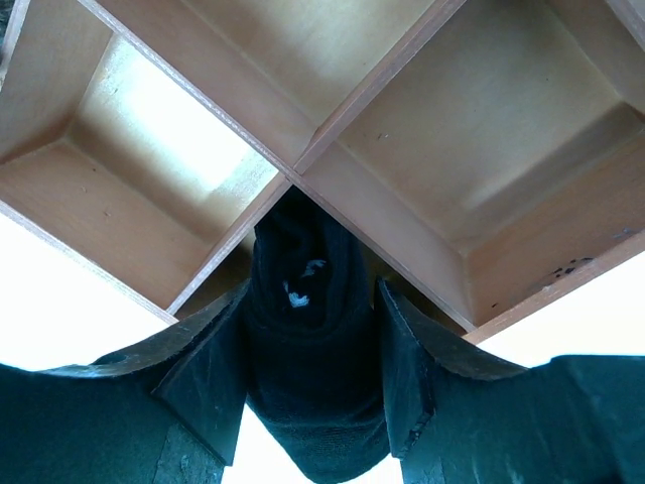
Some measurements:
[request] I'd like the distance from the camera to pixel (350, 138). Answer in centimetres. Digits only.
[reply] 15.7
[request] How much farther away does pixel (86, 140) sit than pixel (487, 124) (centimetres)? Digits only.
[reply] 2.7
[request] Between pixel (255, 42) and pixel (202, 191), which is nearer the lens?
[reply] pixel (255, 42)
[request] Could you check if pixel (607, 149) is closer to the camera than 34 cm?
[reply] yes
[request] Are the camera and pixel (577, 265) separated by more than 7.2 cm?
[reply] yes
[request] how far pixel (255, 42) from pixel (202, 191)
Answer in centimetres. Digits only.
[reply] 6.8
